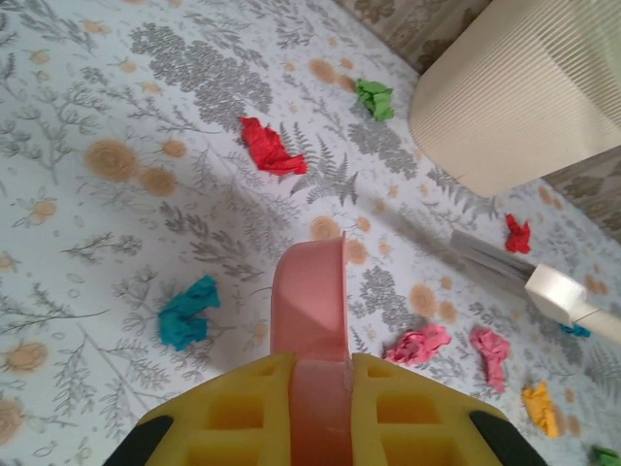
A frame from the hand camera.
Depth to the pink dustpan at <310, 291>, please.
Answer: It's 15cm away.
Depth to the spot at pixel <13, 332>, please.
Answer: It's 25cm away.
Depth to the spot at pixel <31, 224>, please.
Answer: It's 27cm away.
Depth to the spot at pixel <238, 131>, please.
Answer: It's 40cm away.
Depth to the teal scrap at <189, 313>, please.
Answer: It's 28cm away.
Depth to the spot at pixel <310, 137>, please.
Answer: It's 45cm away.
